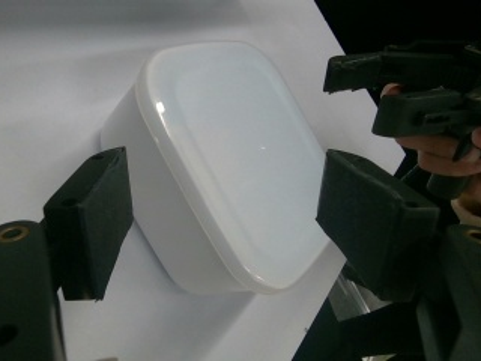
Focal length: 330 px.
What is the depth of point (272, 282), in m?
0.137
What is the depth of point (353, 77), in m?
0.232
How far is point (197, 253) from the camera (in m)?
0.151
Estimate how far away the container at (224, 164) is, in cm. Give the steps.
True span ≈ 11.6 cm
Opposite edges: (154, 54), (288, 288)
Span in the image = √((288 − 154)² + (288 − 54)²) = 270 px
Distance = focal length × true span / span in the image = 330 × 11.6 / 270 = 14.2 cm
